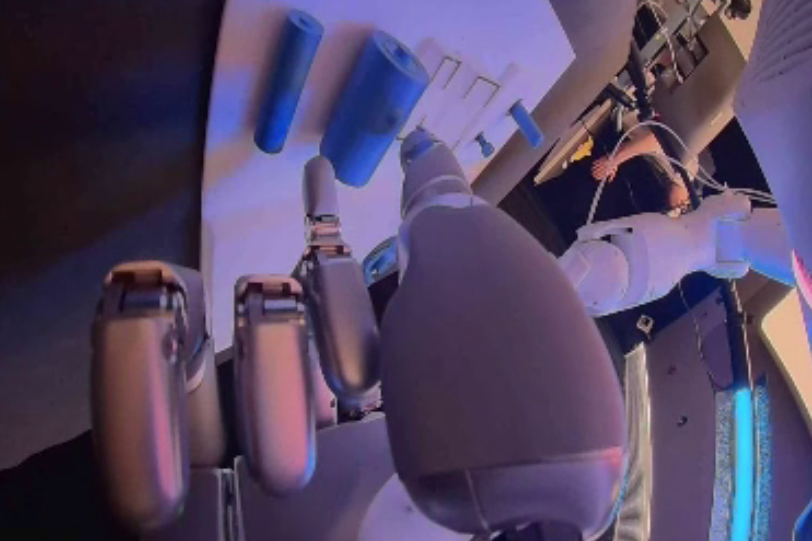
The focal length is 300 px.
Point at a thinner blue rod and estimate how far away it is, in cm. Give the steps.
Location: (287, 79)
Edges: (262, 148), (307, 15)
Apparent size = √((307 - 262)² + (148 - 15)²) = 140 px
Actual size ≈ 4.7 cm
Depth = focal length × actual size / apparent size = 300 × 4.7 / 140 = 10.1 cm
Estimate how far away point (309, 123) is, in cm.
14.3
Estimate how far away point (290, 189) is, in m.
0.174
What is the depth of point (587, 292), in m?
0.337
